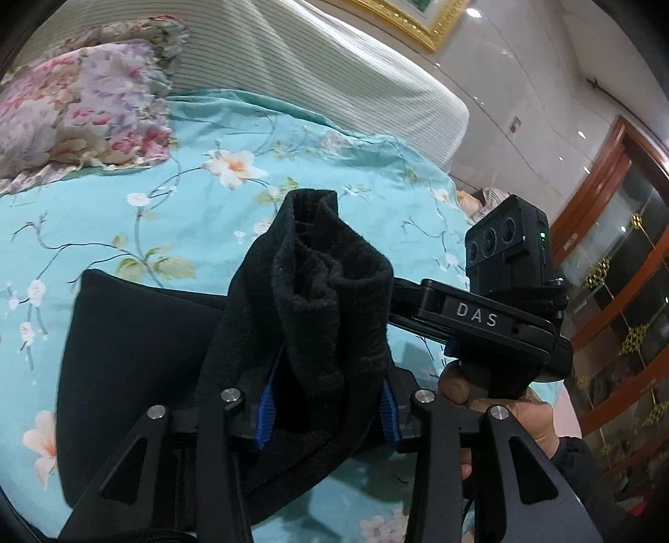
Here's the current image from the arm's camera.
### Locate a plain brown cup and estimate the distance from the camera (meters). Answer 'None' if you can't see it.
None

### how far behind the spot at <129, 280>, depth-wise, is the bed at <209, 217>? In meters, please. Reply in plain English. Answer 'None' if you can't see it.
The extra depth of the bed at <209, 217> over the spot at <129, 280> is 0.095 m.

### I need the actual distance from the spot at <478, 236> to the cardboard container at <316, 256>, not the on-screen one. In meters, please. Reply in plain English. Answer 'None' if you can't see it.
None

